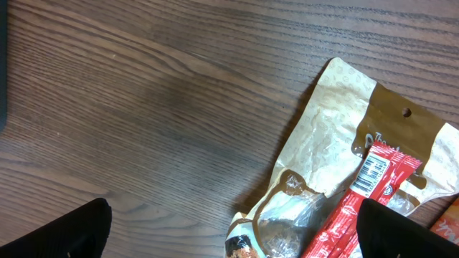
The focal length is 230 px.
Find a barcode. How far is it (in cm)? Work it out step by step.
Position in the image: (374, 168)
Edge pixels: (359, 193), (380, 157)
Size in the image = √((380 - 359)² + (193 - 157)²) = 42 px
Physical size ≈ 3.2 cm
Depth = focal length × physical size / size in the image = 230 × 3.2 / 42 = 17.5 cm
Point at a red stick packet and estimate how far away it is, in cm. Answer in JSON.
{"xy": [388, 167], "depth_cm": 17.0}
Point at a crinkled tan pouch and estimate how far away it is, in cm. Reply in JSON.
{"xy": [357, 114], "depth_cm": 18.1}
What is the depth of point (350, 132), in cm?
17.9
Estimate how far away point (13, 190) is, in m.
0.26
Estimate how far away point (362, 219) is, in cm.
8.9
